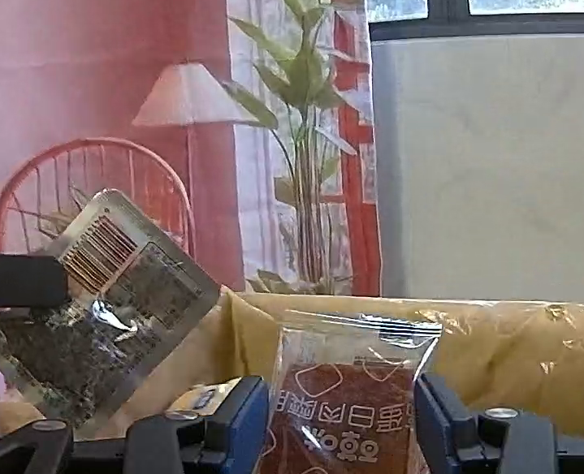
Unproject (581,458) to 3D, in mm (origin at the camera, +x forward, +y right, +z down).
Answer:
(83, 45, 35)

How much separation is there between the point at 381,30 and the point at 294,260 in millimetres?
766

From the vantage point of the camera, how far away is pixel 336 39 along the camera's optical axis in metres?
1.356

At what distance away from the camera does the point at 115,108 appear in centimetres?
108.9

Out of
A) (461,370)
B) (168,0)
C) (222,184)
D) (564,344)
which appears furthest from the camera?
(222,184)

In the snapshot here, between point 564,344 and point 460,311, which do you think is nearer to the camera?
point 564,344

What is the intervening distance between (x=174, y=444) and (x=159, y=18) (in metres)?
1.146

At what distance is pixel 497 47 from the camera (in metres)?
1.445

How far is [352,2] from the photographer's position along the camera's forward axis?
1.370m

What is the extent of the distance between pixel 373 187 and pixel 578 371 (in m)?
1.192

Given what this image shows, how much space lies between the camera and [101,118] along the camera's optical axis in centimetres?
107.7

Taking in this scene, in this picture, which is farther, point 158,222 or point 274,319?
point 158,222

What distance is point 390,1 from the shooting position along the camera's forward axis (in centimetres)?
171.2

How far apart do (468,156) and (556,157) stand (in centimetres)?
23.5

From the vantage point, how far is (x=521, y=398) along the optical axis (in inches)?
12.30

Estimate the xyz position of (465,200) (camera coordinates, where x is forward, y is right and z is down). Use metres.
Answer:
(1.564, 0.457, -0.099)

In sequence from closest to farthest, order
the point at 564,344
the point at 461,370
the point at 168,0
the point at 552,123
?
the point at 564,344
the point at 461,370
the point at 168,0
the point at 552,123

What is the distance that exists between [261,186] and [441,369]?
3.245 feet

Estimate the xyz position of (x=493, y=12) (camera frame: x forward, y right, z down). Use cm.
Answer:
(157.3, 56.2, -63.9)

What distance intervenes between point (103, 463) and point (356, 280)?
4.600 ft

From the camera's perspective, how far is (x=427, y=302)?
0.353 meters

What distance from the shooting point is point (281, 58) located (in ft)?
4.200

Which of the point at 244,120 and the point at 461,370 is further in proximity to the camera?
the point at 244,120
